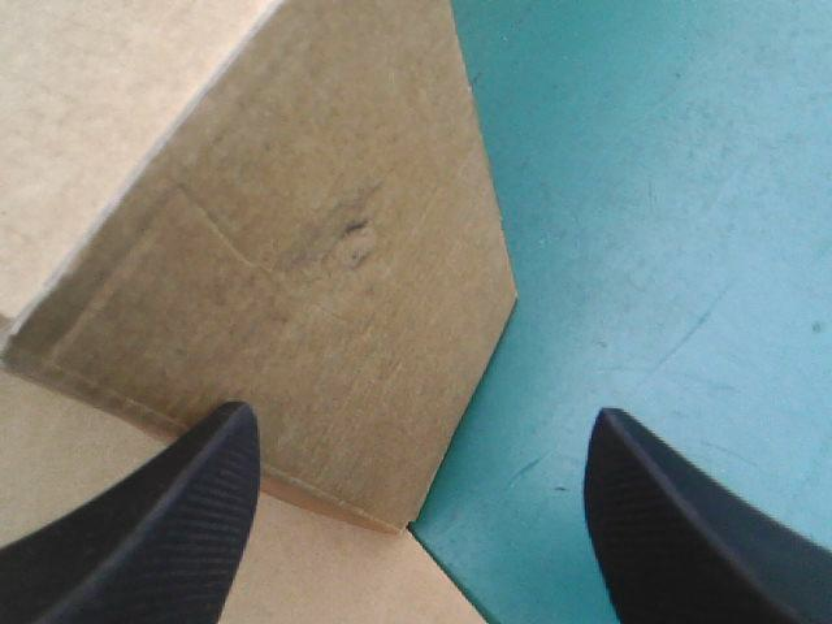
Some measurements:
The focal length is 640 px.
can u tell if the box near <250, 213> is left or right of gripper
Left
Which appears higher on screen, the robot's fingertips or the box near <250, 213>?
The box near <250, 213>
